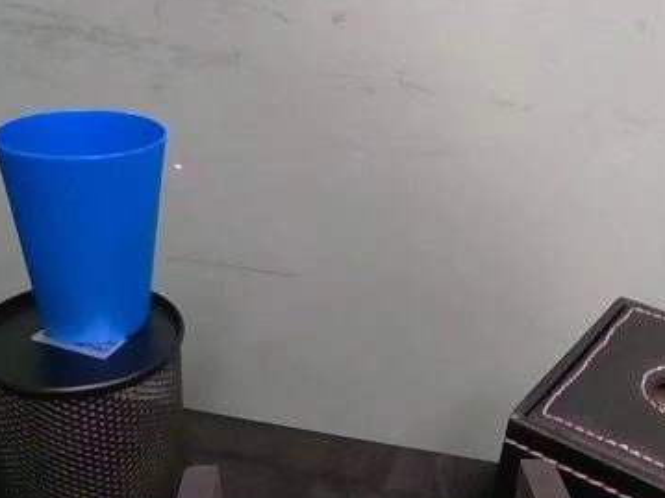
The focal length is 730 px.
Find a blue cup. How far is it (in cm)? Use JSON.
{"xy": [80, 169], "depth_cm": 24.7}
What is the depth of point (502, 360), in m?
0.64
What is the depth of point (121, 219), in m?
0.26
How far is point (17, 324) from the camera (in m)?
0.30
